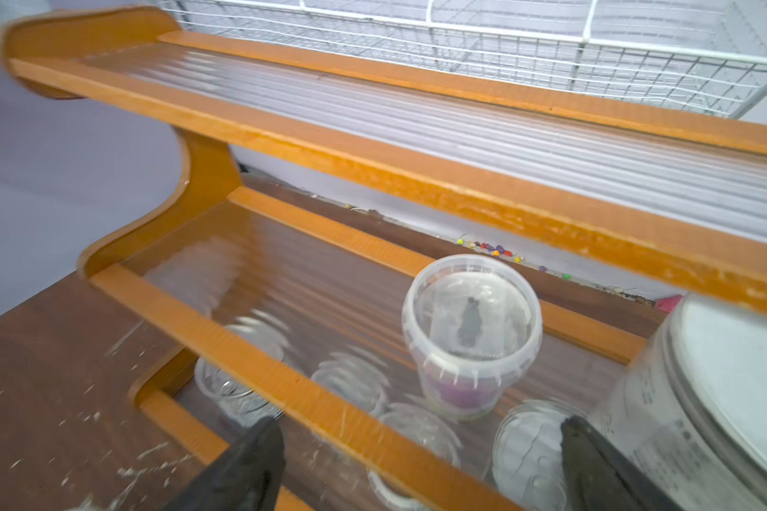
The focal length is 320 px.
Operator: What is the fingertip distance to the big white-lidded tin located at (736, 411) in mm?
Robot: 90 mm.
